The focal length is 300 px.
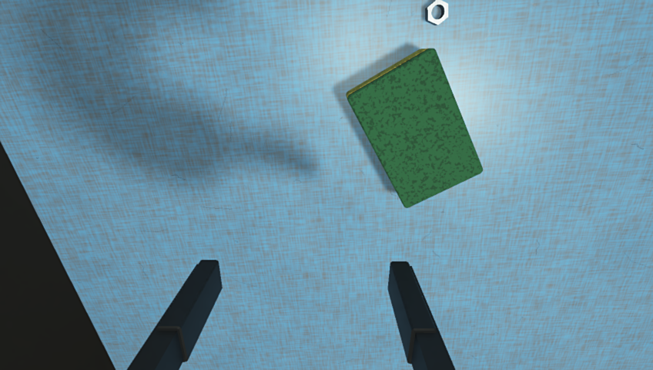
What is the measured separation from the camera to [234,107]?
0.23 m

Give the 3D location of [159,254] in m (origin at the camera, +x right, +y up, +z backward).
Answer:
(-0.155, -0.065, -0.282)

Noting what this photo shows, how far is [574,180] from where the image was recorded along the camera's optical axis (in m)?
0.25

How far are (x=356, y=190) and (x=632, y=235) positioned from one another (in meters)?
0.25

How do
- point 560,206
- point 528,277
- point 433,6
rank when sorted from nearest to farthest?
1. point 433,6
2. point 560,206
3. point 528,277

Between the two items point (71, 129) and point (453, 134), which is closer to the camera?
point (453, 134)

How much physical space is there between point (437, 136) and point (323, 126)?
0.270ft

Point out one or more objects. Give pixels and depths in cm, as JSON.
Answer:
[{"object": "sponge", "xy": [416, 127], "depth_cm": 20.6}, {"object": "nut", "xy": [443, 12], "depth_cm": 19.8}]

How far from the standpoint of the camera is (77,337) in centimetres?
49.4

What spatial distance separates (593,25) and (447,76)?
0.10 metres

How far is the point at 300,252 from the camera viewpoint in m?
0.28

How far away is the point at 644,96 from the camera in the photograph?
22.2 centimetres

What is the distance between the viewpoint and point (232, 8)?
0.667 feet

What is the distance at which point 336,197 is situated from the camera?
25.7cm

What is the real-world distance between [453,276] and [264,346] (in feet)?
0.69

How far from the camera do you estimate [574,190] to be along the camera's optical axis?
9.92 inches

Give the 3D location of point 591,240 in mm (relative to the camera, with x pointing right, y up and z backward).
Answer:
(235, -50, -271)

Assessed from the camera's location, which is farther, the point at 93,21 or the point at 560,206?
the point at 560,206
